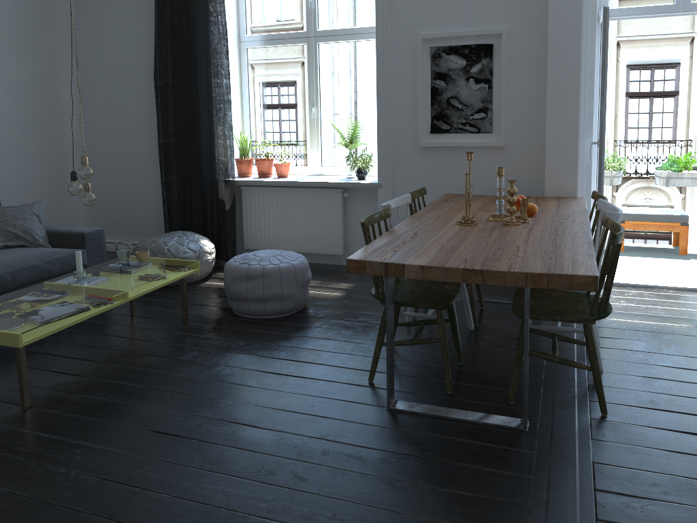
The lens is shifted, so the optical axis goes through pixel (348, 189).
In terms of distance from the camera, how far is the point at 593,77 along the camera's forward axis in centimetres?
436

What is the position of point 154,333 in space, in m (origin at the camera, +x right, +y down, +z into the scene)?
(-1.22, 0.90, 3.77)

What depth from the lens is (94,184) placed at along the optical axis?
20.1 ft

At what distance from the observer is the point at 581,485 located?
7.05ft

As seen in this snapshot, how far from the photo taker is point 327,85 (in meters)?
5.63

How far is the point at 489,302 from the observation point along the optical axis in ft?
13.9

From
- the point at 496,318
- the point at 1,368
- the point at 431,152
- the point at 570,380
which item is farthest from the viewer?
the point at 431,152

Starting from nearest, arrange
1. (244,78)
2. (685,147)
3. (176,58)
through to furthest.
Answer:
(176,58)
(244,78)
(685,147)

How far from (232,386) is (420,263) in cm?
122

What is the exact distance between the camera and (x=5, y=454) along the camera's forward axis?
2428 millimetres

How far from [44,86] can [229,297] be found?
305 centimetres

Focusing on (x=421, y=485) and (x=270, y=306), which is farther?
(x=270, y=306)

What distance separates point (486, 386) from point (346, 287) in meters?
1.88

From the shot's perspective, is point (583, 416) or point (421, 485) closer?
point (421, 485)

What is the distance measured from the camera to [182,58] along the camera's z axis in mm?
5419

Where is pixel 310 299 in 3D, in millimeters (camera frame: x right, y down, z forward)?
(-282, 806, 4395)

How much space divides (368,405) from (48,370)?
178 cm

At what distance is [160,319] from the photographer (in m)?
4.03

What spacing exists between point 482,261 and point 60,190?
4696mm

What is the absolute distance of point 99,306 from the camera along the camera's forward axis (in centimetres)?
317

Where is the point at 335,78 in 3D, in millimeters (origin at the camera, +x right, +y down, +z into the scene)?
(-118, -1039, 5594)

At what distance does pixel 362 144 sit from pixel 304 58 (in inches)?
40.3

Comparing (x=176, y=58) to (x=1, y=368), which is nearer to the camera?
(x=1, y=368)
